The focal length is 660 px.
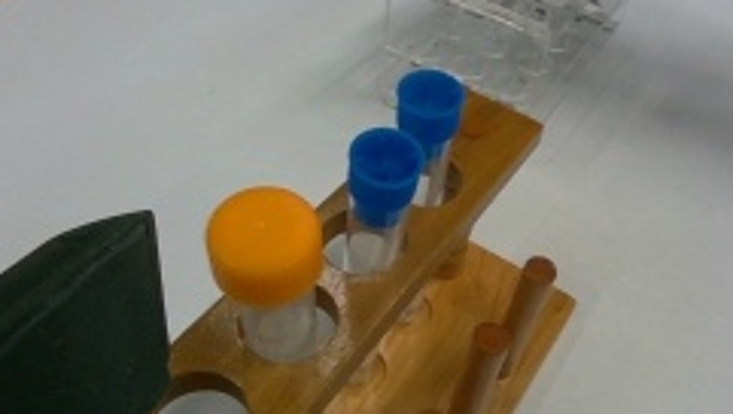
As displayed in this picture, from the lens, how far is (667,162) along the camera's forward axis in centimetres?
32.7

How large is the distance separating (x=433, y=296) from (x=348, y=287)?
0.298 feet

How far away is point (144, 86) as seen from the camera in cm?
34.8

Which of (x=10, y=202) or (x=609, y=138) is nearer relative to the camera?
(x=10, y=202)

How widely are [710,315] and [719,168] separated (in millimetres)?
97

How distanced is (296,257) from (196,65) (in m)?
0.27

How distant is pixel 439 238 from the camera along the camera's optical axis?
0.17 meters

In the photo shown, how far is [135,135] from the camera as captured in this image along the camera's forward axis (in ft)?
1.06

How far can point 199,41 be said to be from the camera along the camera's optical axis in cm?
37.7

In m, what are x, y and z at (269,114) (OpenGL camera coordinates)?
(-0.048, 0.047, -0.338)

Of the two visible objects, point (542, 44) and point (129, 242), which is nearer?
point (129, 242)

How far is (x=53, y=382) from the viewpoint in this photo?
2.69 inches

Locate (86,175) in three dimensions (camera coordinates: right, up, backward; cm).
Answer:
(-12.3, 1.4, -30.3)

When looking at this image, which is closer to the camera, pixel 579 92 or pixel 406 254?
pixel 406 254

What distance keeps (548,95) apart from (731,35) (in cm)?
15.6

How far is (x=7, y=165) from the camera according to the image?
305mm

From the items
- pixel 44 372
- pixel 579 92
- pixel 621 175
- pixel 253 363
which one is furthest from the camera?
pixel 579 92

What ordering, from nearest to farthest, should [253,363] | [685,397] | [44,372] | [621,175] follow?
[44,372] < [253,363] < [685,397] < [621,175]

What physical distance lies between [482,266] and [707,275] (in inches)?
4.17

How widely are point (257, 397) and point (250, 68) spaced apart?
251mm

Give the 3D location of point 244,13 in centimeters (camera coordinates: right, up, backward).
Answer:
(-7.1, 11.4, -39.9)

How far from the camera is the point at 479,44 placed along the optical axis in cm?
34.0

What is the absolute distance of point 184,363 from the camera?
14.6 cm
